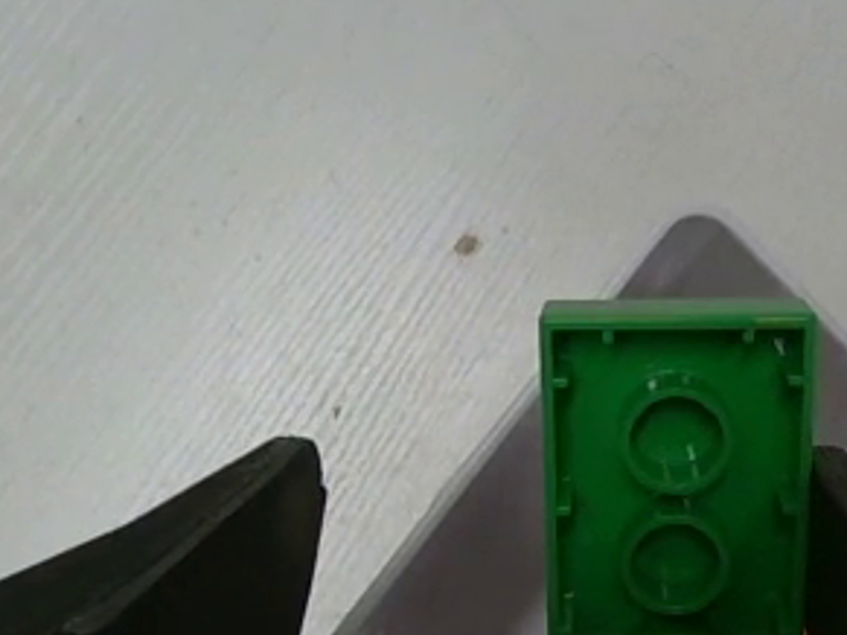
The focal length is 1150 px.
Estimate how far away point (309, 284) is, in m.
0.302
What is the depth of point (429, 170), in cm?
31.0
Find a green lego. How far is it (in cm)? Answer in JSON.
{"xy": [676, 403], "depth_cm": 13.4}
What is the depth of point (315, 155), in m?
0.308
